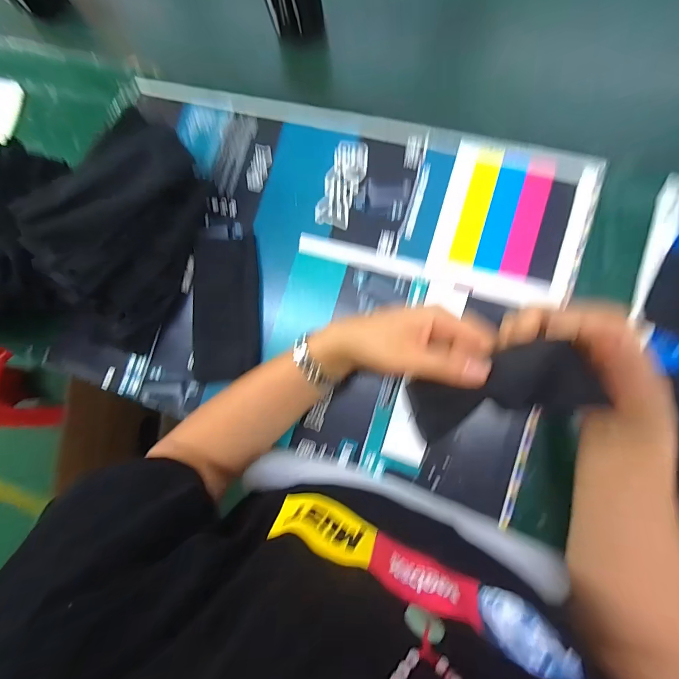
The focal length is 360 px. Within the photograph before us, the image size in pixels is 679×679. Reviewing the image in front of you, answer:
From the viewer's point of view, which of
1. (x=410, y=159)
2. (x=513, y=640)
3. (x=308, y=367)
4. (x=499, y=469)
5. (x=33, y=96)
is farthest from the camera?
(x=33, y=96)

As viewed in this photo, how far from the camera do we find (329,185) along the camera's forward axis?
408mm

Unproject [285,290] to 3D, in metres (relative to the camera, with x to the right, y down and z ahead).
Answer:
(-0.061, -0.056, 0.408)

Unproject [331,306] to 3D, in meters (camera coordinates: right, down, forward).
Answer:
(-0.009, -0.037, 0.402)

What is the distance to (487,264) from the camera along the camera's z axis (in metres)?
0.378

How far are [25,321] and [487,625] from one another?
501 mm

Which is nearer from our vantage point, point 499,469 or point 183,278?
point 499,469

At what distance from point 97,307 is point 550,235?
0.481m

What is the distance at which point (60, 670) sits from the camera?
0.453 feet

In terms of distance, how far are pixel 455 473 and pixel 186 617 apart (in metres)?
0.269

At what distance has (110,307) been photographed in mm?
383

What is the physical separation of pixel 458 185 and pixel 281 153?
8.10 inches

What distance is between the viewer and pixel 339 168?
1.337 ft

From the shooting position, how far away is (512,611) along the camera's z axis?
0.227m

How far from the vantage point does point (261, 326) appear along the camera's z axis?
411 mm

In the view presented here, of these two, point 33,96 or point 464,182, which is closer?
point 464,182

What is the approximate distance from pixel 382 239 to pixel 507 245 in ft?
0.428

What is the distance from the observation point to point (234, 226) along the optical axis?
423 millimetres

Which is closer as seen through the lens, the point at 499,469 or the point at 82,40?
the point at 499,469

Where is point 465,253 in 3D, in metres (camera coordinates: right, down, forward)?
(0.135, -0.092, 0.384)

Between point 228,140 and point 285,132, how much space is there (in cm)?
7.2

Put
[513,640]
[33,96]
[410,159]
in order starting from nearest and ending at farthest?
[513,640] → [410,159] → [33,96]

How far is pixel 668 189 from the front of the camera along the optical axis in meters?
0.356
